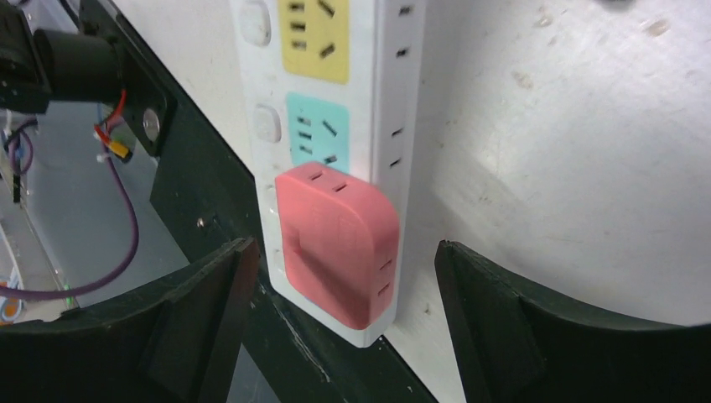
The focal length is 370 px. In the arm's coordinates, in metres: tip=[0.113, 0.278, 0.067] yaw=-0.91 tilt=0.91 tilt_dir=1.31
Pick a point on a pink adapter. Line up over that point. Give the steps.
Pink adapter: pixel (336, 213)
Where the gripper would land: (345, 245)
Error right in the picture ~ 0.003 m
Error up in the picture ~ 0.015 m
Picture right, in the arm's axes = (cos(yaw), sin(yaw)) = (cos(-0.91), sin(-0.91)) = (0.614, -0.790)
Picture up, in the arm's axes = (-sin(yaw), cos(yaw)) = (0.790, 0.614)
Move = error right * picture right + error up * picture up = 0.003 * (0.614, -0.790) + 0.015 * (0.790, 0.614) = (0.014, 0.007) m
Goal = tip + move = (0.113, 0.278) + (0.014, 0.007) = (0.127, 0.285) m
Length of the move = sqrt(0.014**2 + 0.007**2) = 0.016 m
Lined up to begin with (within 0.02 m)? 0.016 < 0.02, so yes
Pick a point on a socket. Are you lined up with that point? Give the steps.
Socket: pixel (319, 125)
Where the gripper would land: (345, 245)
Error right in the picture ~ -0.010 m
Error up in the picture ~ 0.048 m
Picture right, in the arm's axes = (cos(yaw), sin(yaw)) = (cos(-0.91), sin(-0.91)) = (0.614, -0.790)
Picture up, in the arm's axes = (-sin(yaw), cos(yaw)) = (0.790, 0.614)
Move = error right * picture right + error up * picture up = -0.010 * (0.614, -0.790) + 0.048 * (0.790, 0.614) = (0.032, 0.037) m
Goal = tip + move = (0.113, 0.278) + (0.032, 0.037) = (0.145, 0.315) m
Length of the move = sqrt(0.032**2 + 0.037**2) = 0.049 m
Lined up (within 0.02 m)? 0.049 >= 0.02, so no
